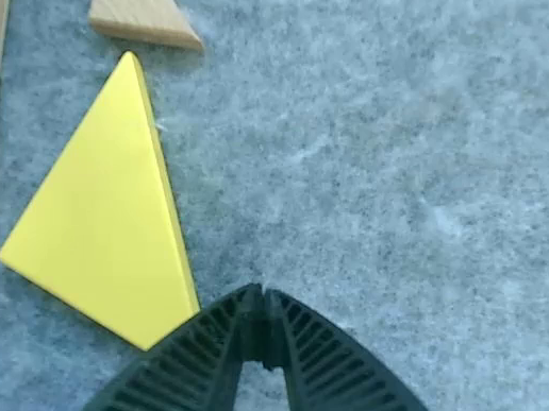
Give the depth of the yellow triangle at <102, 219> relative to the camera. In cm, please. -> 13.3 centimetres
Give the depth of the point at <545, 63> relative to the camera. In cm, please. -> 13.9 centimetres
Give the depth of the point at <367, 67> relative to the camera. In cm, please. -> 14.3 centimetres
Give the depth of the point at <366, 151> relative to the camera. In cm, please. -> 13.9 centimetres
